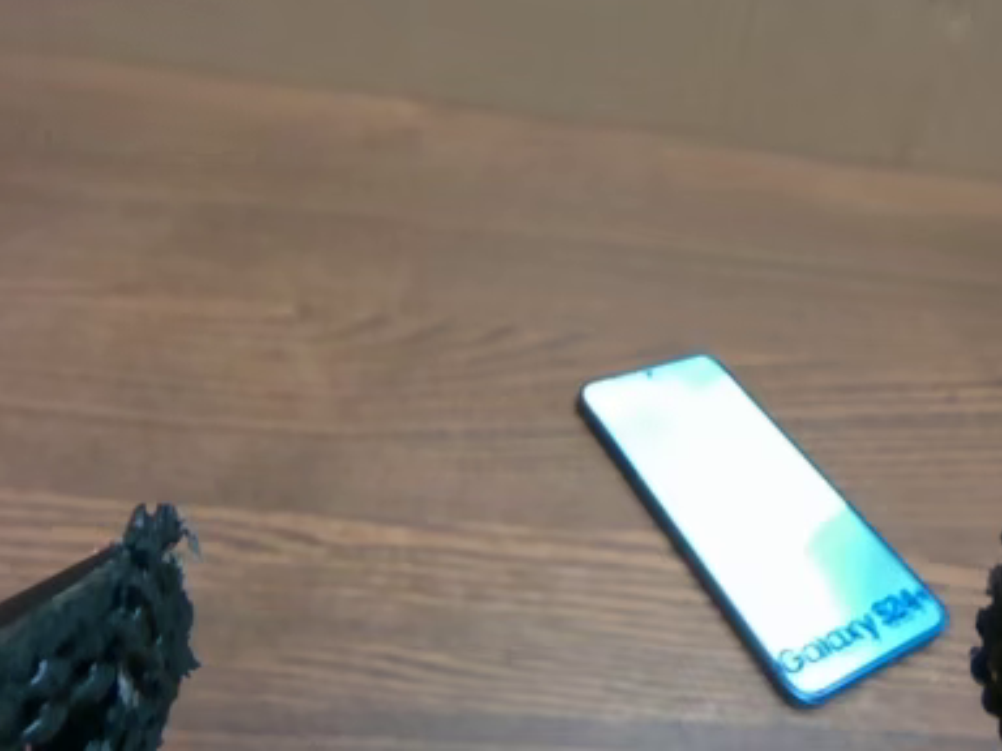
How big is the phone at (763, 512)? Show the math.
Real size ≈ 15.4 cm
Edge pixels: (658, 366), (876, 669)
Apparent size = sqrt((876 - 658)^2 + (669 - 366)^2) = 373 px
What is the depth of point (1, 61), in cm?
55.8
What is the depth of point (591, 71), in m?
0.61
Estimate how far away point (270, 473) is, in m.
0.32
